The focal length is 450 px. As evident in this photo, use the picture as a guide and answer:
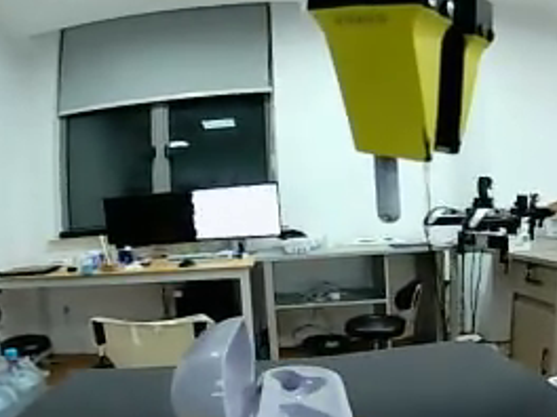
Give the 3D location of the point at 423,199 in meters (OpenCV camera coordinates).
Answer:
(0.959, -0.076, 2.858)

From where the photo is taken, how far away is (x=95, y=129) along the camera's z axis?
3.070 metres

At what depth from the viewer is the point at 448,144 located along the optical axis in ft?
0.378

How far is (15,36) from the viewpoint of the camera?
275.9 cm

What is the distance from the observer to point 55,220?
2976 millimetres

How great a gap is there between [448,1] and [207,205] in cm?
262.2

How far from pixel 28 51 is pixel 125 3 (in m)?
0.962

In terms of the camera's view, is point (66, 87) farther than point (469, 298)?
Yes

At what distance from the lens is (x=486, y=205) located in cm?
220.2

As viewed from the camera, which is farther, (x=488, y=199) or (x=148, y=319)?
(x=148, y=319)

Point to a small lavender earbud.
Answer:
(385, 188)

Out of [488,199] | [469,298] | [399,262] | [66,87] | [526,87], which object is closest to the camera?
[488,199]

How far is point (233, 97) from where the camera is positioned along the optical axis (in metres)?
3.066

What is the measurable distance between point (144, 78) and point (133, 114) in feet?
0.890

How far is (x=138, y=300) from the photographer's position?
9.420 feet

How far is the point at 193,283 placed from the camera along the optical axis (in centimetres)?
252.7

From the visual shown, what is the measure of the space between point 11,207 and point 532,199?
3.250m

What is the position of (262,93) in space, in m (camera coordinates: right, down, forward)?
(-0.113, -0.803, 3.027)
